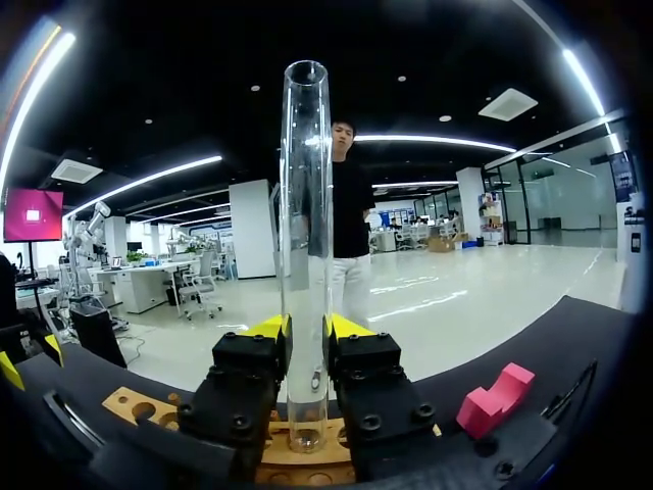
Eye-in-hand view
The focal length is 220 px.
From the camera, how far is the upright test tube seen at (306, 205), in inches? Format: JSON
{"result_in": 3.4}
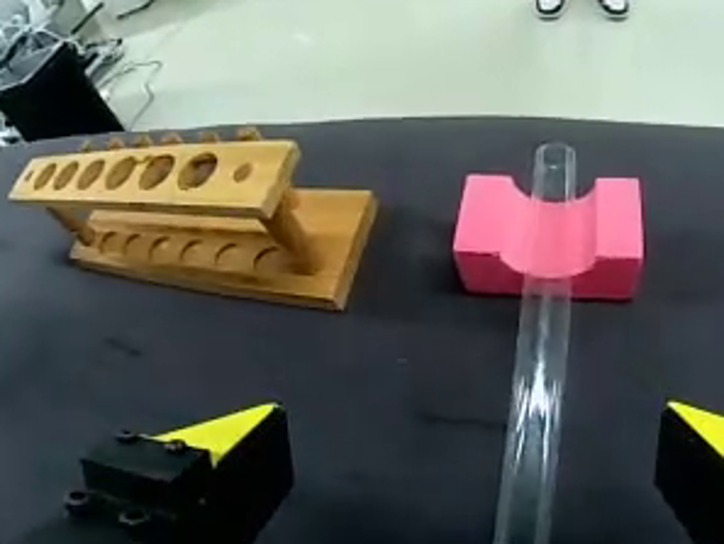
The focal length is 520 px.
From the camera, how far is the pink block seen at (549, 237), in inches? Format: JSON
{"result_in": 8.4}
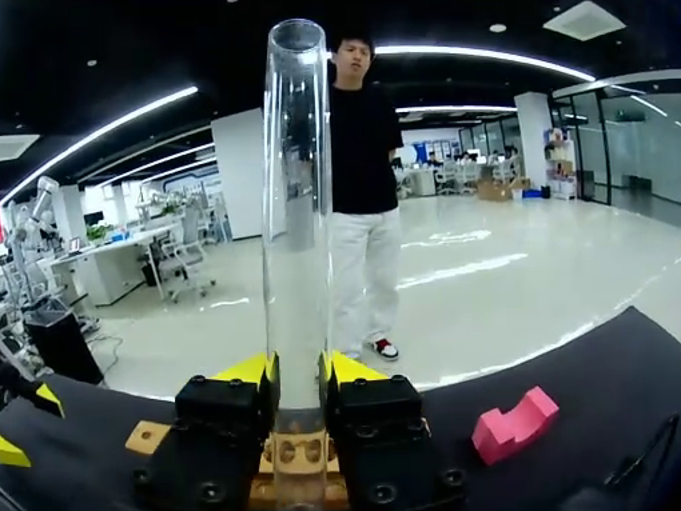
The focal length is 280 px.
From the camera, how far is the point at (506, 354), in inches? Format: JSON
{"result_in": 52.8}
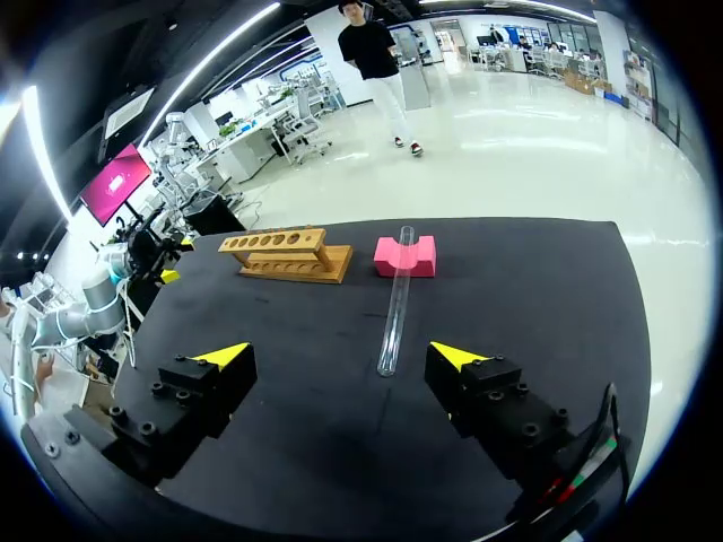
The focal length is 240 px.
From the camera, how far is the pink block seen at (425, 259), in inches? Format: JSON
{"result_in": 11.3}
